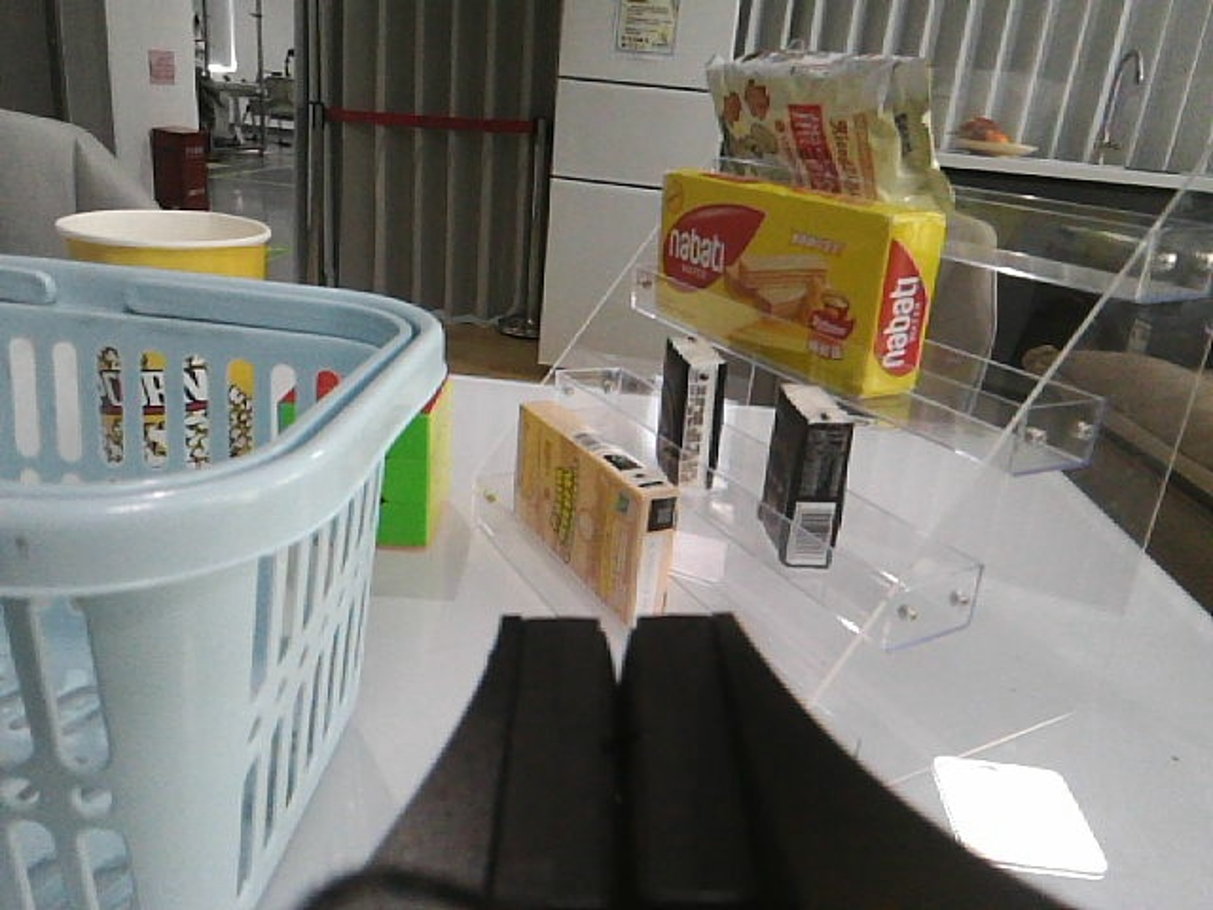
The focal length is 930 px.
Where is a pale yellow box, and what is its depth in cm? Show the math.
Position in the image: (815, 283)
Endpoints: (778, 365), (808, 191)
Apparent size = √((808 − 778)² + (365 − 191)²) = 177 px
Real size ≈ 9.3 cm
Distance = focal length × real size ÷ apparent size = 930 × 9.3 ÷ 177 = 48.9 cm
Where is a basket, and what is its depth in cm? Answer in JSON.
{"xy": [186, 582], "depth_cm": 22.2}
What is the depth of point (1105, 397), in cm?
40.6
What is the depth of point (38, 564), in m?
0.20
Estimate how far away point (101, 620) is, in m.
0.22
